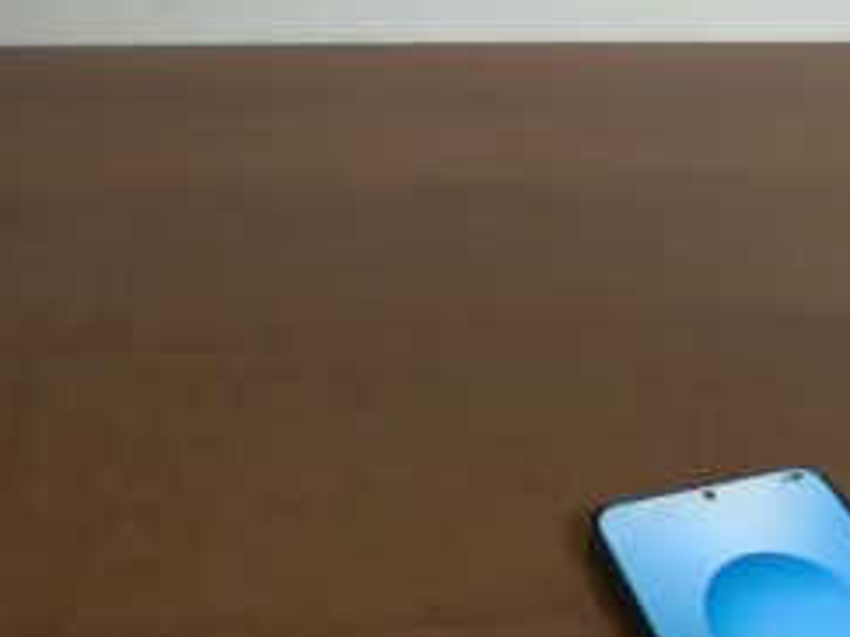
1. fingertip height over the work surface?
170 mm
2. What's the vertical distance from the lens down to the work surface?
248 mm
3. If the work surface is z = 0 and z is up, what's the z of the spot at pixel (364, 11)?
19 mm
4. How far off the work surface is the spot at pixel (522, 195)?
0 mm
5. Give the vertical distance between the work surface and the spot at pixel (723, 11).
19 mm
